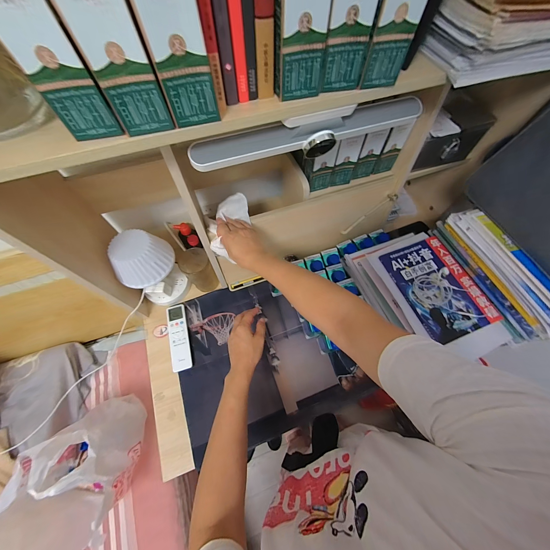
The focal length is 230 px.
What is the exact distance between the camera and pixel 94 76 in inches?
8.87

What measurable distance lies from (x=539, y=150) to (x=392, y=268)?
334 mm

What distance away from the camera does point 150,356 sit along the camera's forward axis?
0.618 m

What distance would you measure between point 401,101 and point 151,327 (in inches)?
29.88

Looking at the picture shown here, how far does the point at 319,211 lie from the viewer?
62.9 cm

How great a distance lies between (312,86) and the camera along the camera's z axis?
0.306m

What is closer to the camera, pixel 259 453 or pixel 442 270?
pixel 442 270

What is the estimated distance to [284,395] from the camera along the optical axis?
1.894 feet

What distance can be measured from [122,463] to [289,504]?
0.577 meters

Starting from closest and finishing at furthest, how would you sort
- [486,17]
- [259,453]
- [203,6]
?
[203,6] < [486,17] < [259,453]

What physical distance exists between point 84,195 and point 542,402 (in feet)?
2.519

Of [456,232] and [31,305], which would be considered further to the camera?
[31,305]

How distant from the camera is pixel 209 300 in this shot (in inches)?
26.91

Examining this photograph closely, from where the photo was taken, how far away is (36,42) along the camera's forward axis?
20.3 centimetres

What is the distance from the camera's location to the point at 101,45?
0.210 m

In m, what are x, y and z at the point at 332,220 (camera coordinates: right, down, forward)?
(0.160, -0.153, 0.651)

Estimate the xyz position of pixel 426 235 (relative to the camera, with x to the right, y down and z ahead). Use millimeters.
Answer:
(401, -105, 615)

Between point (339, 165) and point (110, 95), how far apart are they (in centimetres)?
44.0

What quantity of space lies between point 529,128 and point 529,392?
0.566 metres

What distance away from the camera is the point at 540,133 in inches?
17.32

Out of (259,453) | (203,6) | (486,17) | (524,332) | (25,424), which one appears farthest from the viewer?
(259,453)

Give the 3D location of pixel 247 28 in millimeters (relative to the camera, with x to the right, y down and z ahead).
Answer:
(-29, -266, 251)

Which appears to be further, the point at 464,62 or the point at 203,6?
the point at 464,62
